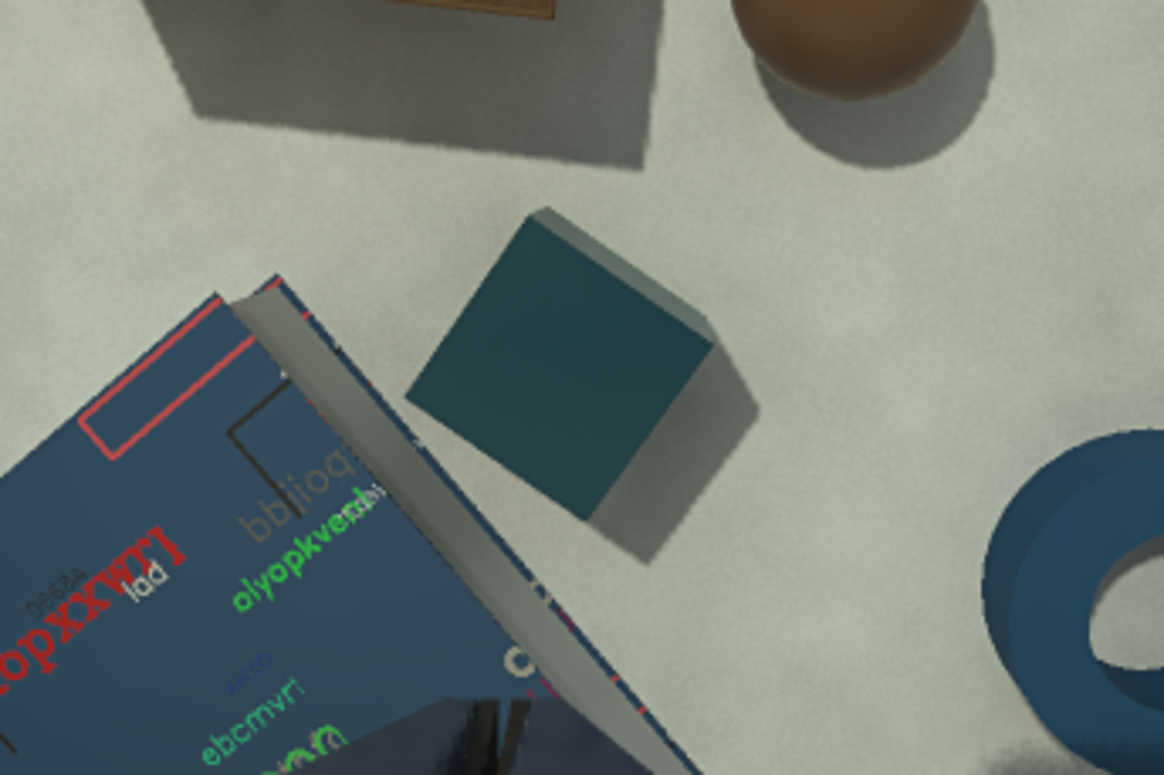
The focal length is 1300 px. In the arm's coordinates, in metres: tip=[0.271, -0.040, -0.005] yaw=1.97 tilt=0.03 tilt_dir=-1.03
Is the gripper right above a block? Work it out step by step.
Block: at (563, 363)
Spot straight below the gripper: (573, 485)
Error right in the picture: about -0.001 m
Error up in the picture: about 0.020 m
Picture right, in the arm's axes = (cos(yaw), sin(yaw)) = (cos(1.97), sin(1.97)) = (-0.389, 0.921)
Picture up, in the arm's axes = (-sin(yaw), cos(yaw)) = (-0.921, -0.389)
Move = error right * picture right + error up * picture up = -0.001 * (-0.389, 0.921) + 0.020 * (-0.921, -0.389) = (-0.018, -0.009) m
Goal = tip + move = (0.271, -0.040) + (-0.018, -0.009) = (0.253, -0.049) m
Distance to move = sqrt((-0.018)^2 + (-0.009)^2) = 0.02012 m
Lined up (within 0.02 m)? 0.02012 >= 0.02, so no
